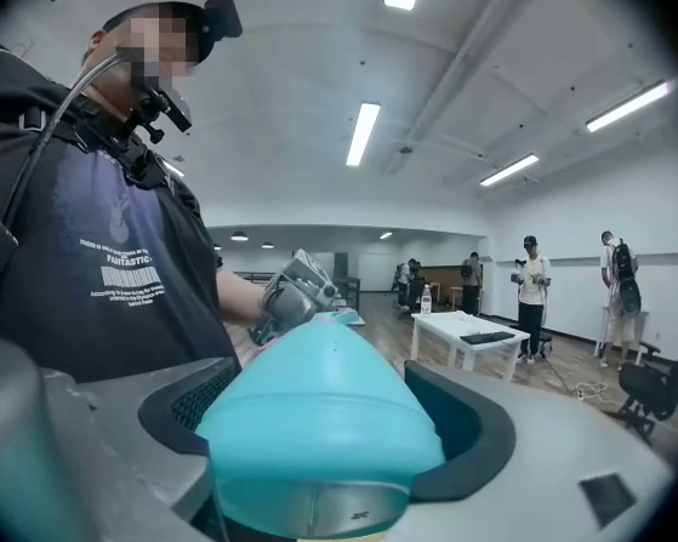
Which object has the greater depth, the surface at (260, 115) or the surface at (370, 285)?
Of the surface at (260, 115) and the surface at (370, 285), the one with the larger depth is the surface at (370, 285).
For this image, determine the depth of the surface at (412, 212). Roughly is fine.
The distance between the lens and the surface at (412, 212) is 13 feet.
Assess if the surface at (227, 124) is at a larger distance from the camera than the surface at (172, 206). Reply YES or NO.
YES.
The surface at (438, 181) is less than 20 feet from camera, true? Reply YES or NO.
YES.
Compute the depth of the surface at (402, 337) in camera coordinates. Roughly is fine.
The distance between the lens and the surface at (402, 337) is 11 feet.
